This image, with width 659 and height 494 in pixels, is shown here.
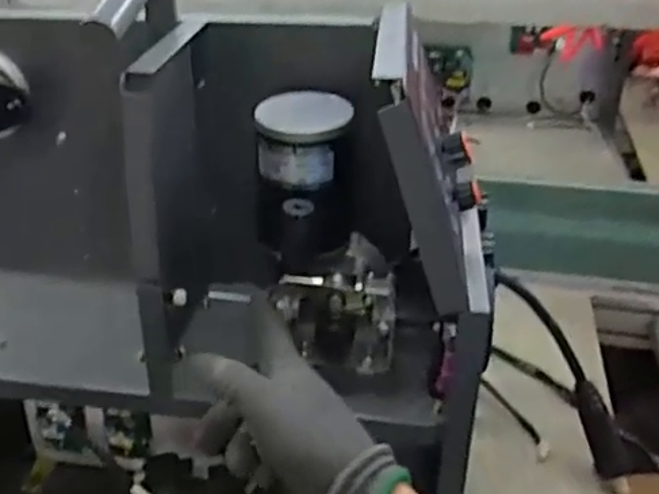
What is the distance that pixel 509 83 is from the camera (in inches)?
64.58

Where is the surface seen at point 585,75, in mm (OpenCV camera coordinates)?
(518, -353, 1583)

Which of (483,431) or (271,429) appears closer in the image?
(271,429)

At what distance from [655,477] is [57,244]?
64.5 centimetres

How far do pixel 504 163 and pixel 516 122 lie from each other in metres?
0.093

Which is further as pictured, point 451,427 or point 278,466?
point 451,427

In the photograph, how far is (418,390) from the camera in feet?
2.000

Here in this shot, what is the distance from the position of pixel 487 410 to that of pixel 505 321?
0.379 feet

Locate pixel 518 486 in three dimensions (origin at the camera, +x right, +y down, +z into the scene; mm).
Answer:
(184, 235, 771)

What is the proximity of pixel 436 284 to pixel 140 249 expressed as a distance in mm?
204

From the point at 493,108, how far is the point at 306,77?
1.082 m

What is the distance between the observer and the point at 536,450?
2.580 ft

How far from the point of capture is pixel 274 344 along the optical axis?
507 millimetres

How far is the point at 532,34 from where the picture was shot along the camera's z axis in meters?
1.572

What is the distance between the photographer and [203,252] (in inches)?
26.05

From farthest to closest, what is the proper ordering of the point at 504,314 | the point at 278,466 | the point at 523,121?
the point at 523,121 → the point at 504,314 → the point at 278,466

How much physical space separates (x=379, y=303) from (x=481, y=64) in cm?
119.6

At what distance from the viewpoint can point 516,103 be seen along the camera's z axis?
5.403 ft

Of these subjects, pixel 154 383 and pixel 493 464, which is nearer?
pixel 154 383

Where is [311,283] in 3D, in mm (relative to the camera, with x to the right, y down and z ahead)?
(-14, 27, 563)

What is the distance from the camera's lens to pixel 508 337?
0.899 meters

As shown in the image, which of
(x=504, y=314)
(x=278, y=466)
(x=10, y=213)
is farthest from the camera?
(x=504, y=314)

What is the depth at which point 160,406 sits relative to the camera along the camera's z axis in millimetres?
574
